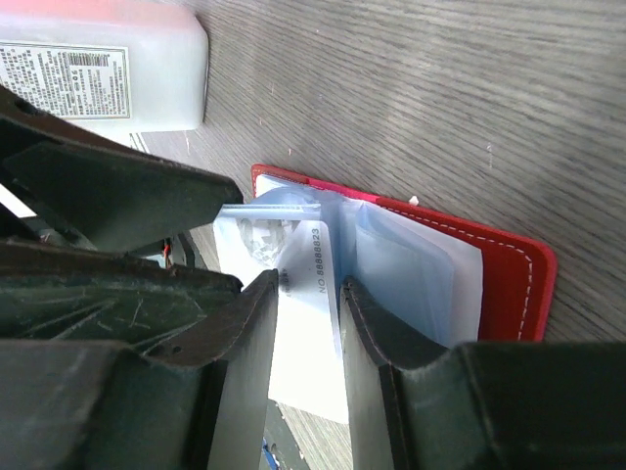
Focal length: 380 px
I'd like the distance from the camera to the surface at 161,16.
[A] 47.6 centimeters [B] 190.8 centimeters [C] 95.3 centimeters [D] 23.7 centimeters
D
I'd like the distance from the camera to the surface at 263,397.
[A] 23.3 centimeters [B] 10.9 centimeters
B
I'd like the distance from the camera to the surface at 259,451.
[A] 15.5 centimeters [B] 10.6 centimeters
B
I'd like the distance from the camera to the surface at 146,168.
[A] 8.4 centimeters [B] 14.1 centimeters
B
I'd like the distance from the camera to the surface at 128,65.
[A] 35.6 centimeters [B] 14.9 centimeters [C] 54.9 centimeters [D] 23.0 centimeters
D
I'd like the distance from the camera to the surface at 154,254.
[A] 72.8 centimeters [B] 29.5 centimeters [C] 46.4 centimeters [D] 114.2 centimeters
C
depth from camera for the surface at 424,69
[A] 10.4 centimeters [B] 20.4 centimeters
A
